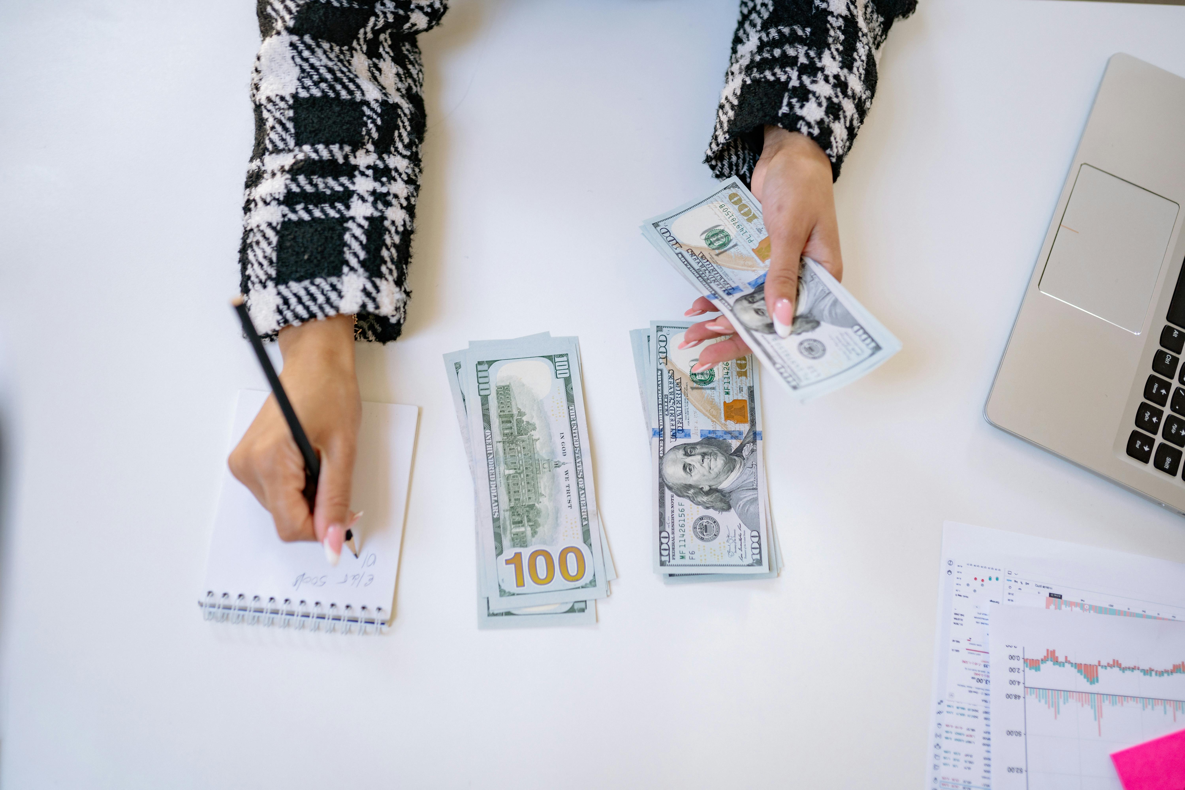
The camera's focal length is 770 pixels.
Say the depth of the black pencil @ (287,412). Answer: 448 mm
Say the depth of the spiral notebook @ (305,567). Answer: 487 mm
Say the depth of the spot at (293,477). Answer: 460 mm
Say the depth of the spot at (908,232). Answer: 569 mm
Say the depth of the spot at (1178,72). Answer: 609 mm
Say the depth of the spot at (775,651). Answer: 492 mm
